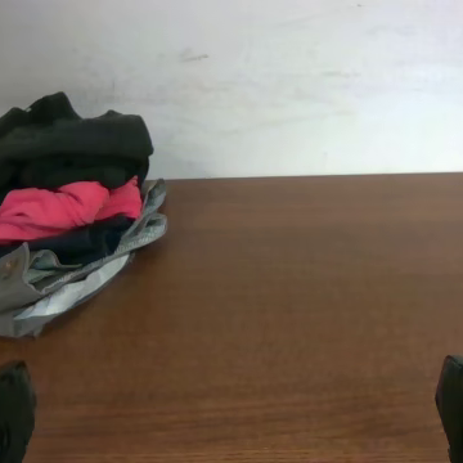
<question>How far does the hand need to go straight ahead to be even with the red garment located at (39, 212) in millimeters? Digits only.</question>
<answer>262</answer>
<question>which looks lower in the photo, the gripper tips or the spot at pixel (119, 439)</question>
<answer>the spot at pixel (119, 439)</answer>
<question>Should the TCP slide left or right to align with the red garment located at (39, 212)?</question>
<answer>left</answer>
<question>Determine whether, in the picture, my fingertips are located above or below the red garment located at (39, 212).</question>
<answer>below</answer>
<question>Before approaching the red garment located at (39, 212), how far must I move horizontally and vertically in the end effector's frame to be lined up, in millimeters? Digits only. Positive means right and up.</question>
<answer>-173, -72</answer>
